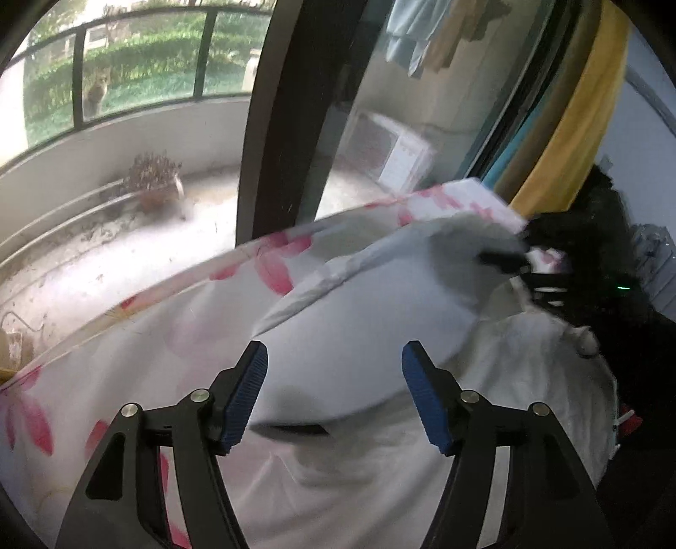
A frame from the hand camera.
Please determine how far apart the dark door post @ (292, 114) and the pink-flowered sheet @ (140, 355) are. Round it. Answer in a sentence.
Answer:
distance from the dark door post @ (292, 114) to the pink-flowered sheet @ (140, 355) is roughly 22 cm
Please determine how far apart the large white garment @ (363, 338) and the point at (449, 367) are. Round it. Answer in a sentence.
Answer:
distance from the large white garment @ (363, 338) to the point at (449, 367) is roughly 9 cm
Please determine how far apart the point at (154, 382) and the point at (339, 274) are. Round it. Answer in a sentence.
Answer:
distance from the point at (154, 382) to the point at (339, 274) is roughly 15 cm
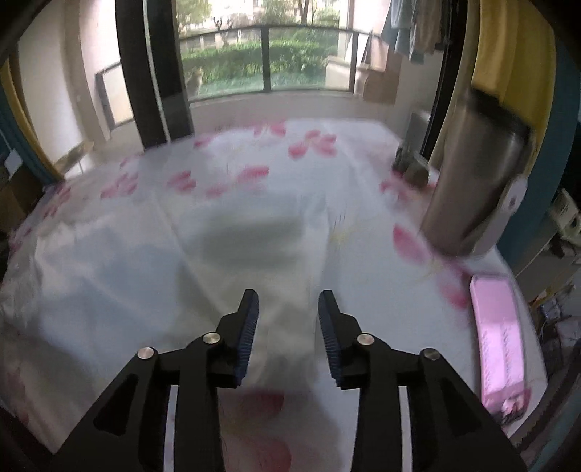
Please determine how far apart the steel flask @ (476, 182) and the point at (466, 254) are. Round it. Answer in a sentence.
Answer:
distance from the steel flask @ (476, 182) to the point at (466, 254) is roughly 8 cm
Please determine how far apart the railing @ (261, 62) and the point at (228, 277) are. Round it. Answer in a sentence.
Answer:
distance from the railing @ (261, 62) to the point at (228, 277) is roughly 184 cm
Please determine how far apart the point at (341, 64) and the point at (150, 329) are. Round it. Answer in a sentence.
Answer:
distance from the point at (341, 64) to the point at (150, 329) is roughly 209 cm
